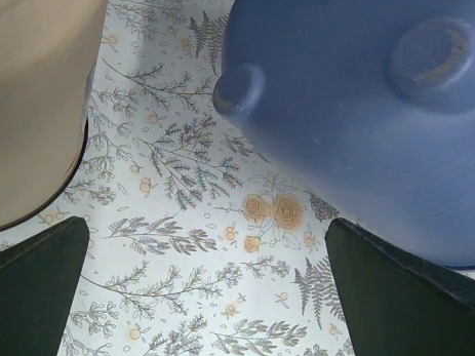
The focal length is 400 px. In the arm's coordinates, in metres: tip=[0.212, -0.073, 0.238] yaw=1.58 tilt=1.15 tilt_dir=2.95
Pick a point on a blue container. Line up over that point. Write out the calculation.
Blue container: pixel (383, 48)
Where the gripper would land: (106, 249)
Error right in the picture ≈ 0.096 m
Error up in the picture ≈ 0.093 m
Picture right, in the arm's axes = (cos(yaw), sin(yaw)) = (cos(1.58), sin(1.58)) = (-0.009, 1.000)
Picture up, in the arm's axes = (-sin(yaw), cos(yaw)) = (-1.000, -0.009)
Move = error right × picture right + error up × picture up = 0.096 × (-0.009, 1.000) + 0.093 × (-1.000, -0.009) = (-0.094, 0.095) m
Target = tip + move = (0.212, -0.073) + (-0.094, 0.095) = (0.118, 0.022) m
Length of the move = √((-0.094)² + 0.095²) = 0.134 m
Already lined up (within 0.02 m)? 0.134 ≥ 0.02, so no
